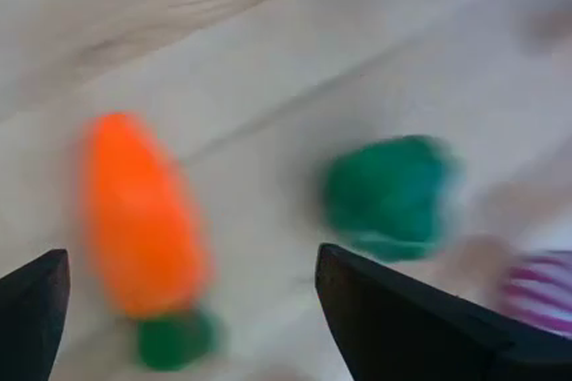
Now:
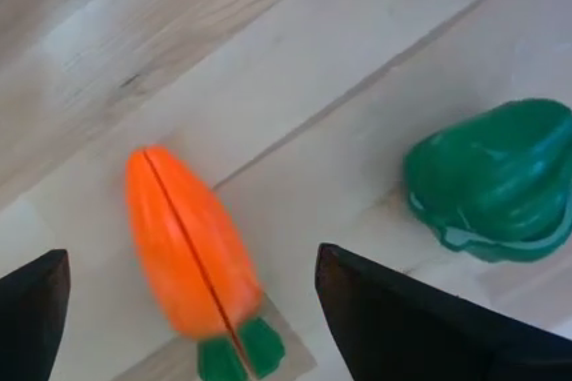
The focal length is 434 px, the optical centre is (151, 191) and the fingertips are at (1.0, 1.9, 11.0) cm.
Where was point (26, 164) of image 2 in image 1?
out of view
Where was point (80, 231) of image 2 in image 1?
[19, 198]
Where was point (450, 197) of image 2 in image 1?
[369, 204]
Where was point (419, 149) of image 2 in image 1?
[340, 162]
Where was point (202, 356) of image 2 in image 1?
[143, 337]
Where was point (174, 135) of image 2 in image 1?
[134, 110]
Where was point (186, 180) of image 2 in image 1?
[157, 150]
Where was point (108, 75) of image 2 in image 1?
[78, 36]
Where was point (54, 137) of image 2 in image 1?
[7, 87]
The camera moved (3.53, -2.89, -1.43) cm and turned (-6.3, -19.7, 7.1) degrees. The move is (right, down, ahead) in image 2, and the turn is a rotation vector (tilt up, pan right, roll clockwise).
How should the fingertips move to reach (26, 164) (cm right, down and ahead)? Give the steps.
Match in image 1: out of view, so can't triangulate
Depth ≈ 17.4 cm
Right of the camera = (x - centre x) · depth / focal length = (26 - 151) · 17.4 / 434 = -5.0 cm
Down from the camera = (y - centre y) · depth / focal length = (164 - 191) · 17.4 / 434 = -1.1 cm
Offset = (right, down, depth) - fingertips = (-5.0, -1.1, 17.4) - (1.0, 1.9, 11.0) = (-6.0, -3.0, 6.4) cm
Between the fingers? no
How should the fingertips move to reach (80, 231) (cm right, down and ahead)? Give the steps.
Match in image 1: (19, 198)
Lens distortion: small
With the camera's turn undone = (19, 198) rotated by (6.3, 19.7, -7.1) degrees = (171, 157)
Disparity in x = 171 - 80 = 91 px
Pixels from centre = 171 - 151 = 20 px
Depth = (focal length · move right - pixels from centre · move ahead) / disparity = (434 · 3.53 - 20 · (-1.43)) / 91 = (1532.02 - (-28.6)) / 91 = 1560.62 / 91 = 17.1 cm
Right of the camera = (x - centre x) · depth / focal length = (80 - 151) · 17.1 / 434 = -2.8 cm
Down from the camera = (y - centre y) · depth / focal length = (231 - 191) · 17.1 / 434 = 1.6 cm
Offset = (right, down, depth) - fingertips = (-2.8, 1.6, 17.1) - (1.0, 1.9, 11.0) = (-3.8, -0.3, 6.1) cm
Between the fingers? no
